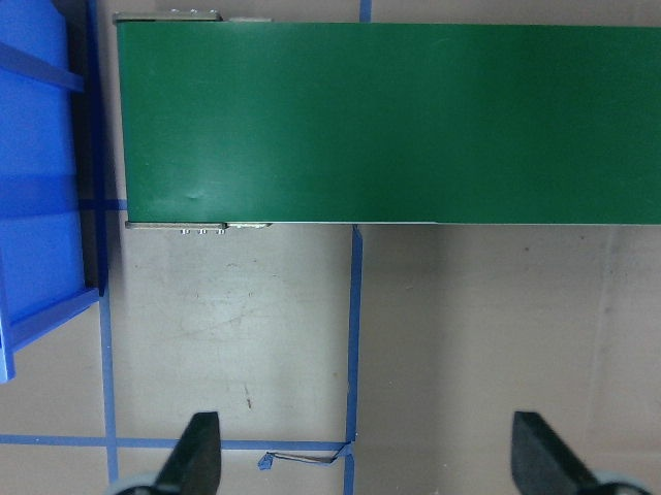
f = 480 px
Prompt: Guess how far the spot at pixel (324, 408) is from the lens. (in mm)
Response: 479 millimeters

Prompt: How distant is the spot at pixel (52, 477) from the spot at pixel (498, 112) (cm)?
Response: 55 centimeters

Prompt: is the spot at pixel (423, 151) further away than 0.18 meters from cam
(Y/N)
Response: Y

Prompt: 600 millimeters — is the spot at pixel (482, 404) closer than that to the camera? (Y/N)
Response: Y

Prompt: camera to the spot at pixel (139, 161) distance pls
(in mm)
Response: 370 millimeters

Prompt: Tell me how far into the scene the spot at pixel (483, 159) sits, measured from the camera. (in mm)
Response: 374 millimeters

